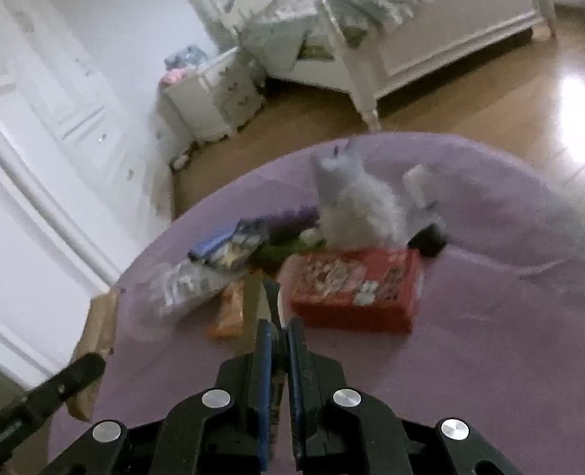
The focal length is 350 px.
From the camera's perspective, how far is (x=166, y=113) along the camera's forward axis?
2.585 m

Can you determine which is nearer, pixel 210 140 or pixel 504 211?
pixel 504 211

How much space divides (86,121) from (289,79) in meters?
1.576

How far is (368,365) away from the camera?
0.217 m

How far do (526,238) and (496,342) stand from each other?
8.9 centimetres

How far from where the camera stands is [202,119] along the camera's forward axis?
2.609 m

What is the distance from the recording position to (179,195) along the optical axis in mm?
2185

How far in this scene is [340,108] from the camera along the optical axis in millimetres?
2064

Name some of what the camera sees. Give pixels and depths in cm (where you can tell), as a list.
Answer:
- white fluffy toy (355, 207): 25.0 cm
- red box (355, 293): 22.7 cm
- silver bag (182, 293): 32.0 cm
- thin green-gold wrapper (258, 296)
- orange packet (230, 316): 28.5 cm

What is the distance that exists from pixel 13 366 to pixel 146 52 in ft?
9.079

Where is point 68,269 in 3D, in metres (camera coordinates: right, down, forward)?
(-0.530, 0.073, 0.695)

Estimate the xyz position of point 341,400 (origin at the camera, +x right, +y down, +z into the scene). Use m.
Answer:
(0.012, 0.039, 0.077)

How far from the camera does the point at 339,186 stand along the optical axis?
9.91 inches

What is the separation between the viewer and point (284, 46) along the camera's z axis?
2.122 meters

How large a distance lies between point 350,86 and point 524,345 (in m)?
1.607

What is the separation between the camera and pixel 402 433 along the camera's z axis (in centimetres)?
6.5

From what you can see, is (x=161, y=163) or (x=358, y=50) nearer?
(x=358, y=50)

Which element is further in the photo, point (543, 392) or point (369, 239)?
point (369, 239)
